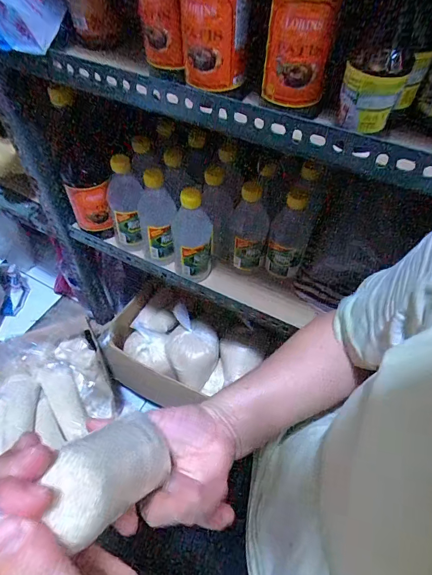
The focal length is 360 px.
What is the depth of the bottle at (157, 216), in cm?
59.2
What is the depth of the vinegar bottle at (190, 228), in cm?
57.2
